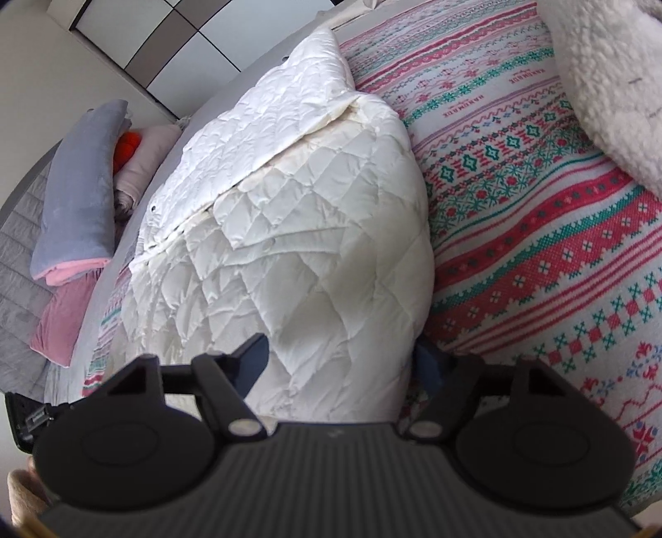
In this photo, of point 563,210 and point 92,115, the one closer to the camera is point 563,210.
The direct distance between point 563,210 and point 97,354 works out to 78.6 cm.
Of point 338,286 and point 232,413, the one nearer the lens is point 232,413.
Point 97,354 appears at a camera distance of 51.2 cm.
